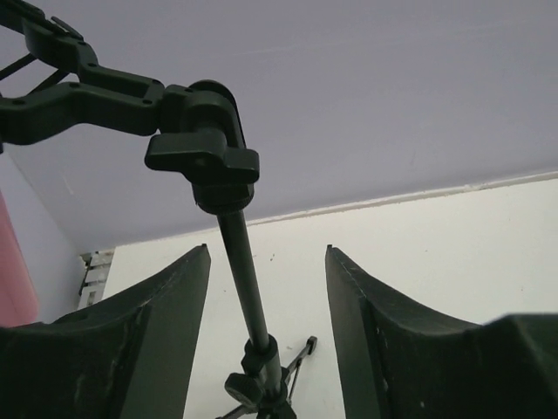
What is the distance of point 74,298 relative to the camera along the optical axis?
1.536 ft

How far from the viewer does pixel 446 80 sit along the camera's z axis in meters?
0.44

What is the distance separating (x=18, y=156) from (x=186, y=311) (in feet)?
1.36

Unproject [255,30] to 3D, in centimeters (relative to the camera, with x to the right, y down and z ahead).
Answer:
(-2.8, -19.3, 35.9)

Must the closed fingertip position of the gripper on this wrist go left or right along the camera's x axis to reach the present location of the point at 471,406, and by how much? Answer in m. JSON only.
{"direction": "right", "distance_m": 0.031}

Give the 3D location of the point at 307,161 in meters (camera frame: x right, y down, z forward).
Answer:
(0.036, -0.073, 0.478)

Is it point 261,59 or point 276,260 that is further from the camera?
point 276,260

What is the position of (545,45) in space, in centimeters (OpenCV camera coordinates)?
(33.4, -21.2, 42.8)

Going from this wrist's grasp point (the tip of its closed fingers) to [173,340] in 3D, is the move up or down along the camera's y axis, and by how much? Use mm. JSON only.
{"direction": "down", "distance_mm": 19}

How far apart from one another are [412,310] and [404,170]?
0.47m

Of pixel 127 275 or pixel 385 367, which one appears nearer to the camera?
pixel 385 367

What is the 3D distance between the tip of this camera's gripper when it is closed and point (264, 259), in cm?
31.8

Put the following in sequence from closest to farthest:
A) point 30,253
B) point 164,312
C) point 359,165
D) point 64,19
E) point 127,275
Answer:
1. point 164,312
2. point 64,19
3. point 30,253
4. point 127,275
5. point 359,165

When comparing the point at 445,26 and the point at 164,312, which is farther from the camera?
the point at 445,26

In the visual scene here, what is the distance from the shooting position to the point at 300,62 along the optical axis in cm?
38.9

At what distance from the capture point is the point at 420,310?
0.08 meters

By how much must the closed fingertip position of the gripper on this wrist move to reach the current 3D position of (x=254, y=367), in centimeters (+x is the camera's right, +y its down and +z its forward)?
(-0.9, 6.7, 4.1)

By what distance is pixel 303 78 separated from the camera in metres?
0.40

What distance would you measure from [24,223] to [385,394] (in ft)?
1.55

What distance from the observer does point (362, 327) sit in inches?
3.32

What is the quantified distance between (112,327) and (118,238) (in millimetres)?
487

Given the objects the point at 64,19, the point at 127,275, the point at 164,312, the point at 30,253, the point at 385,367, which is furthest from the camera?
the point at 127,275

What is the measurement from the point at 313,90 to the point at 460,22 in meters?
0.18

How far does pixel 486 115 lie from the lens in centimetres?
48.1

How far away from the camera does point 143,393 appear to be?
79mm

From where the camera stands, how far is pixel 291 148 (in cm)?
46.1

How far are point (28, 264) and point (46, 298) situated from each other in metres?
0.05
